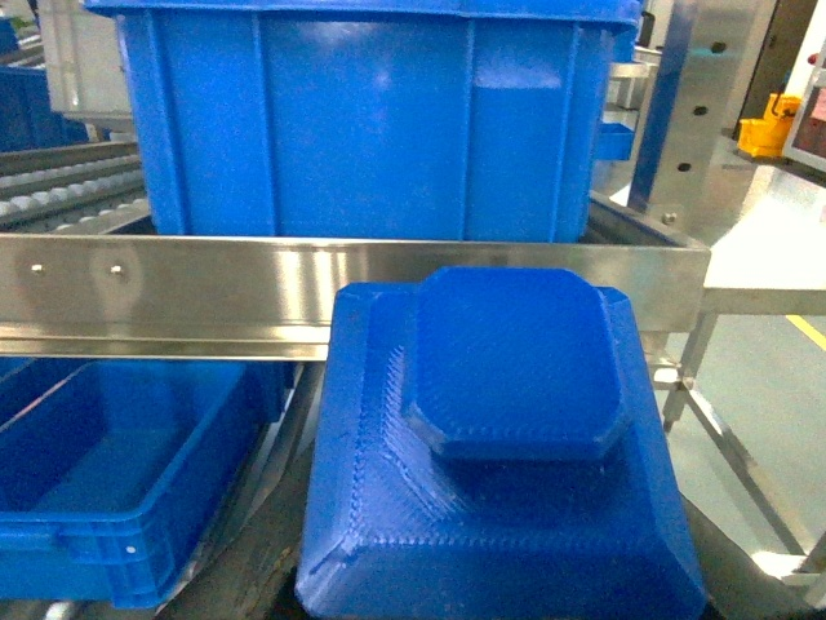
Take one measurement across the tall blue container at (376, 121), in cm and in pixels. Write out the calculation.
Physical size ≈ 31.0 cm
Edges: (136, 121), (599, 121)
Size in the image = 599 - 136 = 463 px
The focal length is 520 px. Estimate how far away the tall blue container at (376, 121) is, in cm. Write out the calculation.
Distance from the camera = focal length × physical size / size in the image = 520 × 31.0 / 463 = 34.8 cm
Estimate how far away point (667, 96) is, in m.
0.451
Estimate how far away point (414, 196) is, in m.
0.366
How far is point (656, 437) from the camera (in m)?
0.066
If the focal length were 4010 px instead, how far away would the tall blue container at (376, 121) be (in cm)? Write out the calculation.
Distance from the camera = focal length × physical size / size in the image = 4010 × 31.0 / 463 = 268.5 cm
